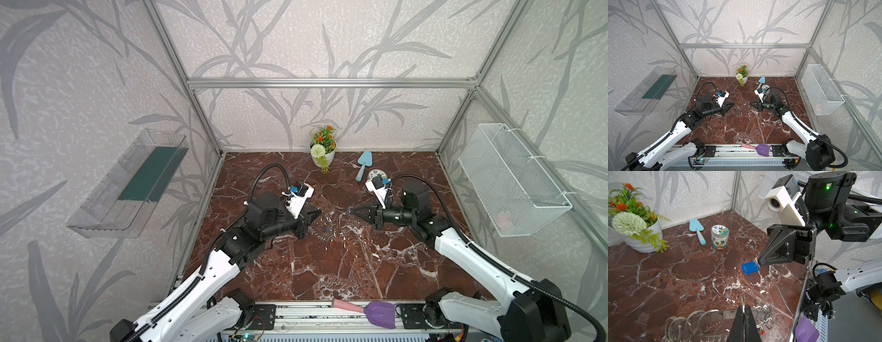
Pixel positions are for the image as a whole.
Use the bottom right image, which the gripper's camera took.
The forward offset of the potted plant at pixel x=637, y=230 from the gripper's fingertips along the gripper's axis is 22.6cm.
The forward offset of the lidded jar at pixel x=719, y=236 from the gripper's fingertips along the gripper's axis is 37.6cm.
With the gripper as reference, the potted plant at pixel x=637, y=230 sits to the left.
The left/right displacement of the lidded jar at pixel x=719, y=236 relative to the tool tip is 10.9cm to the left.
